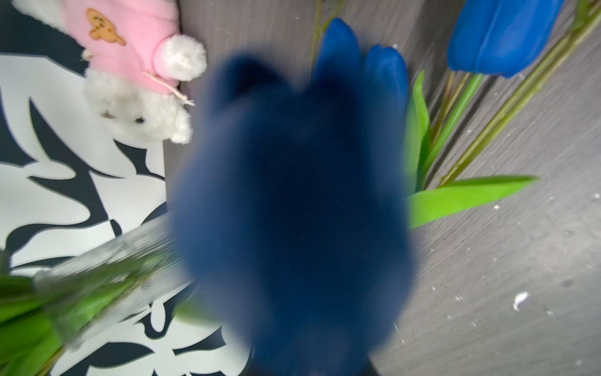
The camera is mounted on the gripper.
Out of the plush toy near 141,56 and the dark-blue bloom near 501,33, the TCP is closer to the dark-blue bloom.
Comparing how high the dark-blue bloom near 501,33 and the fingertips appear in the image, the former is higher.
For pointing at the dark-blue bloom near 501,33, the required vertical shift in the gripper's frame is up.
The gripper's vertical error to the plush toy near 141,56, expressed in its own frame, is 10.0 cm up.
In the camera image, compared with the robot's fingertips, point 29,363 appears lower.
